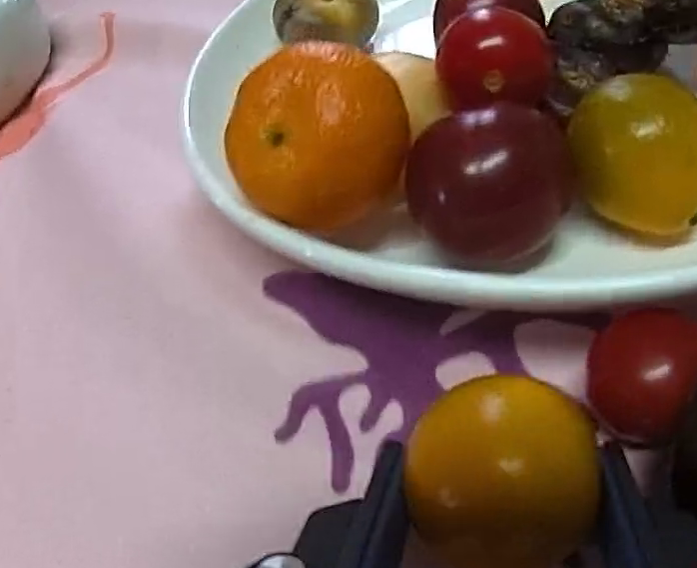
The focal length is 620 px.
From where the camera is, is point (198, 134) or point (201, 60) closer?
point (198, 134)

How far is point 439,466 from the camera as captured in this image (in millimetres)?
99

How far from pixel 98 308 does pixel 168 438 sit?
58 millimetres

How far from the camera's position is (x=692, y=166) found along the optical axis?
0.415ft

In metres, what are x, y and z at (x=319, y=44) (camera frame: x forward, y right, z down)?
(0.142, -0.009, -0.058)

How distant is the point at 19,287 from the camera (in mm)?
207

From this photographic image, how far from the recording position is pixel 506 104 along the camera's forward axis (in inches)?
5.31

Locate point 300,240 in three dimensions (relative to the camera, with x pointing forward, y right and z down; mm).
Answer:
(135, -11, -9)

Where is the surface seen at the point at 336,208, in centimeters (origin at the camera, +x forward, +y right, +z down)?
(13.9, -0.3, -1.7)

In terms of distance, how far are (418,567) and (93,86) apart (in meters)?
0.284

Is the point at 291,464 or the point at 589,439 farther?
the point at 291,464

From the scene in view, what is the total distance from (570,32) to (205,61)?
5.14 inches

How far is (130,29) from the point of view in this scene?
324 mm

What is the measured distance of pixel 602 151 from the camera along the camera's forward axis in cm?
13.2

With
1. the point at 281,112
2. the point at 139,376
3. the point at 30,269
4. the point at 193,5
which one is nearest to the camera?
the point at 281,112

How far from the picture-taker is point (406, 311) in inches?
6.05

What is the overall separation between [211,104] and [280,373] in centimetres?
10.1

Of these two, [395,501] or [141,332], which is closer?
[395,501]

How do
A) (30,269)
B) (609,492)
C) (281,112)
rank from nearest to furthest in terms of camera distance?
(609,492)
(281,112)
(30,269)

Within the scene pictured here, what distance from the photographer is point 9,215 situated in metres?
0.240

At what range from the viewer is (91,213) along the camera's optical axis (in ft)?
0.722

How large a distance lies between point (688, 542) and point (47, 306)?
0.655ft

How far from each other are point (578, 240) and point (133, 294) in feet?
0.439
